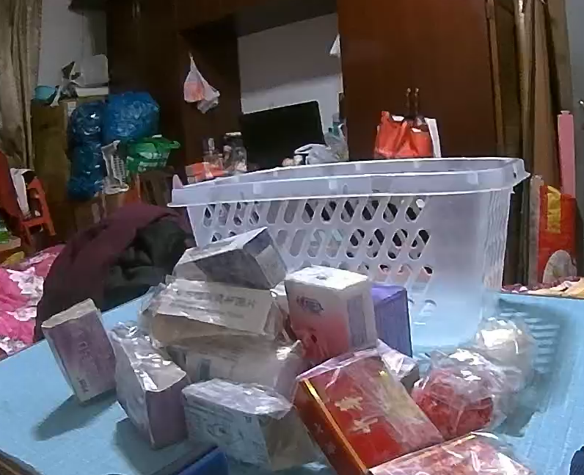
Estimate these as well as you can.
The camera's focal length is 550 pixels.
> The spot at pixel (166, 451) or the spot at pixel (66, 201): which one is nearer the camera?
the spot at pixel (166, 451)
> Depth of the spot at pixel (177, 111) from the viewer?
3.49 meters
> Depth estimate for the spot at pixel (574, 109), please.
2.41 meters
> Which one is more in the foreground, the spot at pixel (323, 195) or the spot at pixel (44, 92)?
the spot at pixel (323, 195)
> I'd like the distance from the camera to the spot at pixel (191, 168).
3.46 meters
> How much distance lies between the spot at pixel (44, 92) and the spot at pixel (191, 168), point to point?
1.39 meters
